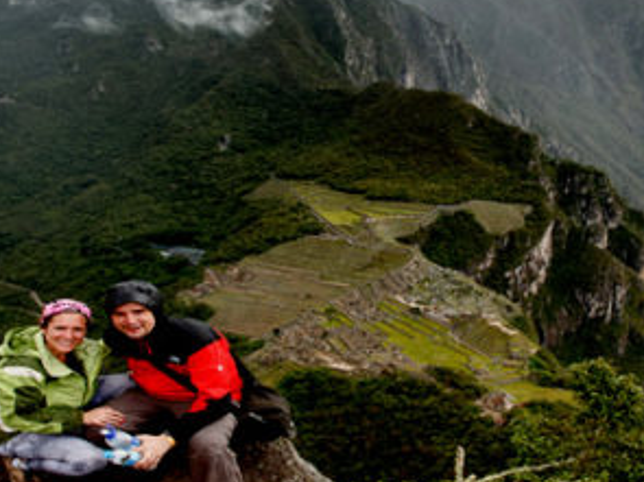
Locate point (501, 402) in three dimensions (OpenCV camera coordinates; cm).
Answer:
(1809, 1639, 6453)

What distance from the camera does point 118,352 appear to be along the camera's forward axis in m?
7.09

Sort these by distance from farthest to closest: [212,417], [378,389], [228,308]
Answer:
[228,308]
[378,389]
[212,417]

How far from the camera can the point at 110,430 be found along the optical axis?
6.54m

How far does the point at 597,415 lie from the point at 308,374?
51.4 metres

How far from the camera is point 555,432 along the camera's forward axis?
15.7 m

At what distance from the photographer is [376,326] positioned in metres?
76.7

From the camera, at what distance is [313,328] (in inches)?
2863

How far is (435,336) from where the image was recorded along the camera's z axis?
78284mm

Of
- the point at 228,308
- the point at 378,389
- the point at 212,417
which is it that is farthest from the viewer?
the point at 228,308

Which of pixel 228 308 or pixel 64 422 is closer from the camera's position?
pixel 64 422

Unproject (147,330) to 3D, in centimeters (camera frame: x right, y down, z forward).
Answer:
(-174, 95, 712)

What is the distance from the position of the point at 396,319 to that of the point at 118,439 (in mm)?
73741

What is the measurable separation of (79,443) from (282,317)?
7099cm

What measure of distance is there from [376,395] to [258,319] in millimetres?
18869

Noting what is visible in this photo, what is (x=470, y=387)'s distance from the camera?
66.8m

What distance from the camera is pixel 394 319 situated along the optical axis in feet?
259

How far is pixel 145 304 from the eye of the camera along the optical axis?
279 inches

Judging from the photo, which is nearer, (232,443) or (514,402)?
(232,443)

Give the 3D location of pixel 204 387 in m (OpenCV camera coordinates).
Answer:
(-1.12, 1.48, 6.80)

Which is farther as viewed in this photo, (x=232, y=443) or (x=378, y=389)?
(x=378, y=389)

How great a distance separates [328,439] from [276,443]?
2198 inches

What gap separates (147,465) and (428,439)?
57717 millimetres
